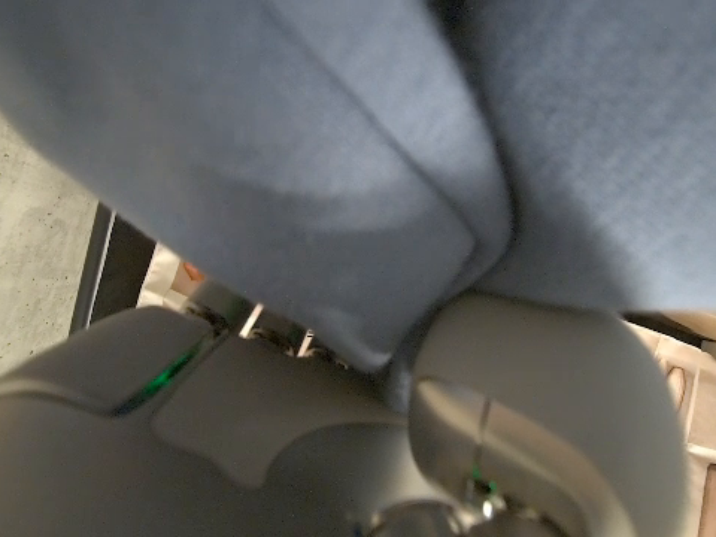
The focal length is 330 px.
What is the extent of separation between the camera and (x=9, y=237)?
52.5 centimetres

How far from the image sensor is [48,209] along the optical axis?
0.583 m

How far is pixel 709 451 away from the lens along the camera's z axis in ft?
2.077

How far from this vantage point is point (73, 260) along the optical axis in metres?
0.672

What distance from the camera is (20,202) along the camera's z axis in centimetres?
52.8

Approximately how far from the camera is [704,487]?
2.056 feet

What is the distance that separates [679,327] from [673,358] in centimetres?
7.5

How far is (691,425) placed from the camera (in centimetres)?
62.6

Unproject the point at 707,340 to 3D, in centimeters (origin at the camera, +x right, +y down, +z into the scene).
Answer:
(74.7, 14.3, 67.3)

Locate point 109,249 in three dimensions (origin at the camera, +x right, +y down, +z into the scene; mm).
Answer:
(-395, -27, 547)

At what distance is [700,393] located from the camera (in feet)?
2.075

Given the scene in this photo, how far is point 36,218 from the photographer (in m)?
0.562

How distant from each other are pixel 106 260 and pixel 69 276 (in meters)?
0.205

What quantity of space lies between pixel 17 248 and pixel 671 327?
1.171m

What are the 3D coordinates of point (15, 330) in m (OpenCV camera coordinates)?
(-0.574, 0.097, 0.580)
